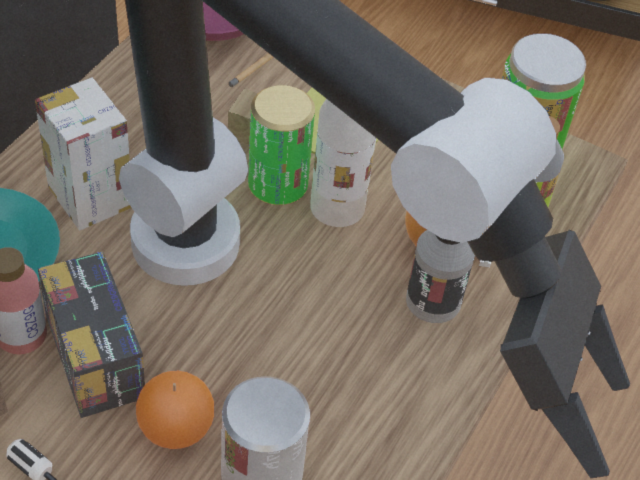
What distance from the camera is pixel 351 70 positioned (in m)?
0.88

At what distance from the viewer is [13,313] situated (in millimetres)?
1103

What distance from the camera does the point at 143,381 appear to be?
3.637 feet

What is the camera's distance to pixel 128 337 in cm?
108.2

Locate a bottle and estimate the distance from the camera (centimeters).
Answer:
(340, 168), 121.5 centimeters

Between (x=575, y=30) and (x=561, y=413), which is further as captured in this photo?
(x=575, y=30)

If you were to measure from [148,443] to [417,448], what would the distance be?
0.25 metres

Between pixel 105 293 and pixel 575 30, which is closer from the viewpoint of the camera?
pixel 105 293

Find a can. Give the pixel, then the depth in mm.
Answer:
(264, 431), 993 mm

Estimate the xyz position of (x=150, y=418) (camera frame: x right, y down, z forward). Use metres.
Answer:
(-0.150, 0.158, 1.060)

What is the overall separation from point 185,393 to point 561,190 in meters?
0.52

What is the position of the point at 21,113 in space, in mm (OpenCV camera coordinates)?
(-398, -169, 1598)

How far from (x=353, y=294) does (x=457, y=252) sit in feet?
0.45

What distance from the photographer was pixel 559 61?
1.26m

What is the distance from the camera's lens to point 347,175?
122.2 centimetres

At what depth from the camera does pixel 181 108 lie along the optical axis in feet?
3.50

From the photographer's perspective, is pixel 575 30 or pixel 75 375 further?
pixel 575 30

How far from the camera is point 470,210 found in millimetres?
849

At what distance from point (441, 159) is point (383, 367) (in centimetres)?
38.4
